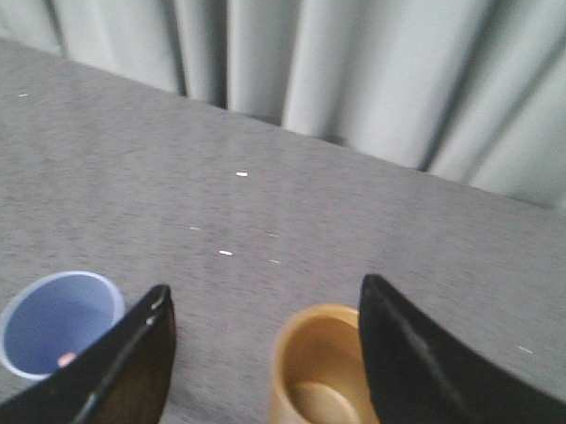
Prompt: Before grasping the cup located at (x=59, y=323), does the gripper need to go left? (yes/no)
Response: yes

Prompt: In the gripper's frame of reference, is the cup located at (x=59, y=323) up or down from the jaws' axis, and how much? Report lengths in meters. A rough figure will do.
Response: 0.15 m down

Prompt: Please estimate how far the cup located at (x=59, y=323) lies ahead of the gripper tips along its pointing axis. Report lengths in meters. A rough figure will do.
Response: 0.20 m

